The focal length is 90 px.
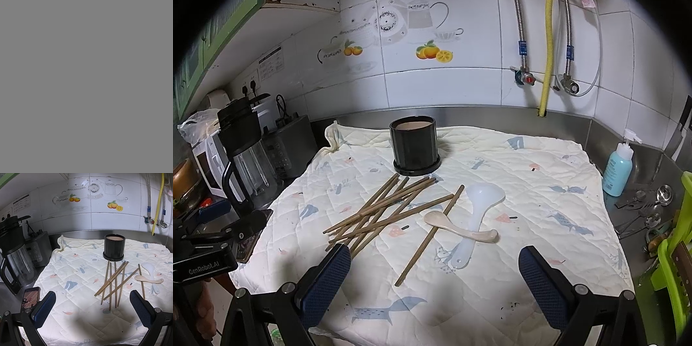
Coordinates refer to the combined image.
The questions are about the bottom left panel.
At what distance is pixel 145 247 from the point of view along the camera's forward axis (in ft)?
1.690

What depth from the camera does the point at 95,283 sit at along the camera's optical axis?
12.40 inches

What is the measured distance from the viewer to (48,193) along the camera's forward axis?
0.410 m

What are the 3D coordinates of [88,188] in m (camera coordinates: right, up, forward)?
(0.003, 0.417, 0.406)

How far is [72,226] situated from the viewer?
538 millimetres

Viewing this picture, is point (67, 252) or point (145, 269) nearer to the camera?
point (145, 269)

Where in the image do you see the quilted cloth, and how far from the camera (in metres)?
[77, 266], 0.415 metres

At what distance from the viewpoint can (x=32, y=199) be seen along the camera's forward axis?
1.364ft

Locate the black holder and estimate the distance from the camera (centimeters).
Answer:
[114,247], 39.5 centimeters

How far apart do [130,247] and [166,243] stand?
1.293ft

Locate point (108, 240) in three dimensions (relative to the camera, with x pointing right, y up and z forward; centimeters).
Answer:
(10.0, 8.7, 39.5)

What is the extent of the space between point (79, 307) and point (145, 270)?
331 millimetres

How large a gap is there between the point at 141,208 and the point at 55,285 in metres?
0.664

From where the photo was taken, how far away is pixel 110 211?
481 millimetres

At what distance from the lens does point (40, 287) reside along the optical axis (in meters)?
0.308

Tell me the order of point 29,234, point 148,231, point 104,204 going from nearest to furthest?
point 29,234
point 104,204
point 148,231

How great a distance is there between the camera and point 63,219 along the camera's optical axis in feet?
1.682

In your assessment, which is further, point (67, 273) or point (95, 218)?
point (95, 218)

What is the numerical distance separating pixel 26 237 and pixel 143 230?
764mm
